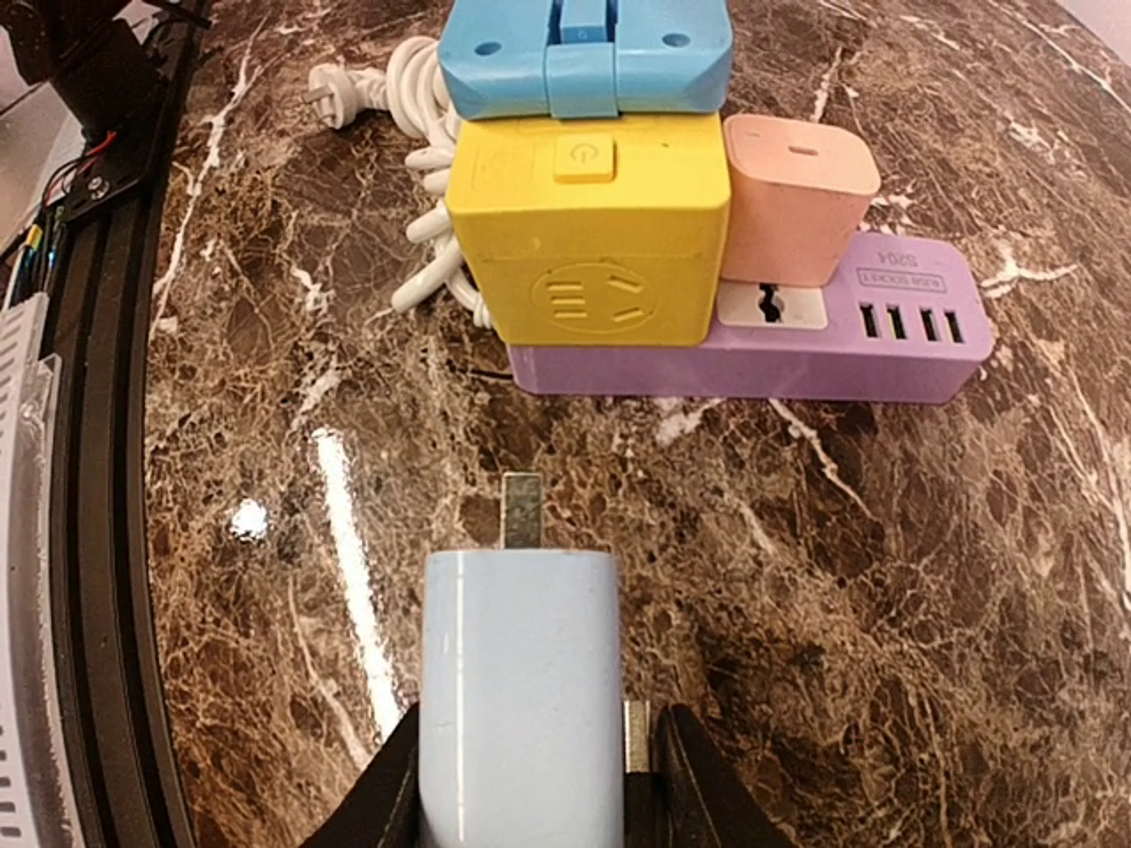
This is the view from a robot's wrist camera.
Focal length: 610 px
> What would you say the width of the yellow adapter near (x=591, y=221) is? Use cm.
5.6
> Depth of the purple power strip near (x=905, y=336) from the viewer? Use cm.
16.1
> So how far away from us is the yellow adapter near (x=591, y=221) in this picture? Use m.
0.117
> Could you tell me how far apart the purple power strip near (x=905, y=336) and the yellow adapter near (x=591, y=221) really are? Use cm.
11.0
